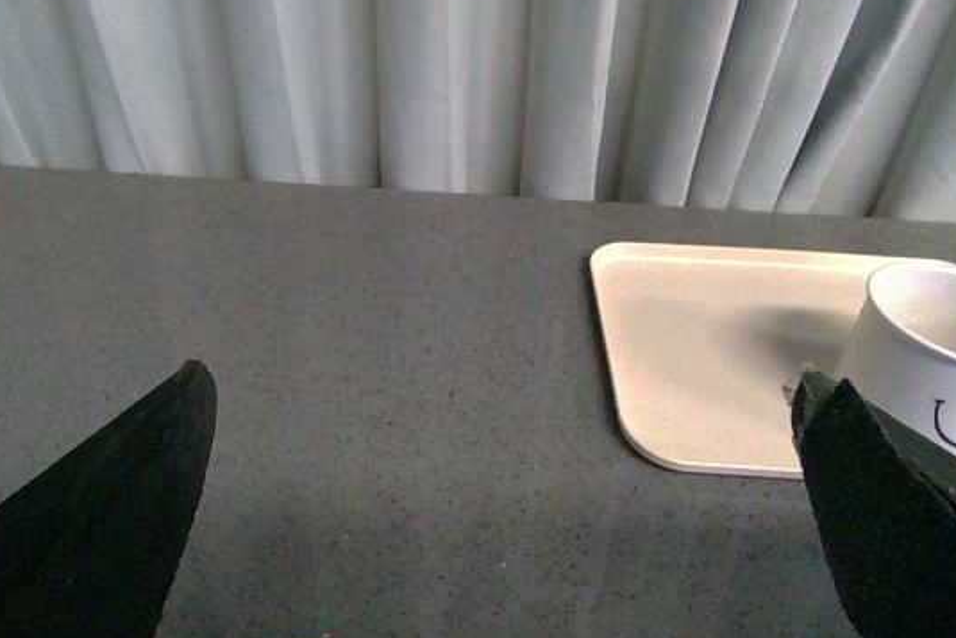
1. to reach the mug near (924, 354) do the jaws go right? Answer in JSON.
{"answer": true}
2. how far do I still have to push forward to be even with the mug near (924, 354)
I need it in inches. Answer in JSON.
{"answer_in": 7.7}
